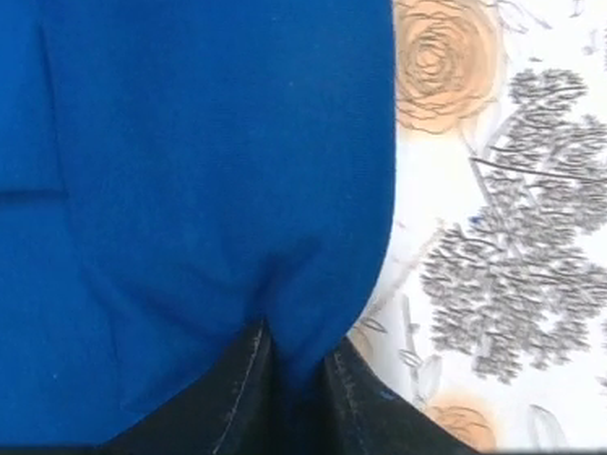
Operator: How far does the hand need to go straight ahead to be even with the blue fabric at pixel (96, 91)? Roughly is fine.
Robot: The blue fabric at pixel (96, 91) is 3 centimeters ahead.
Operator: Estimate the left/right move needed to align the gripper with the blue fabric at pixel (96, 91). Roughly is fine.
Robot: 4 centimeters left, more or less.
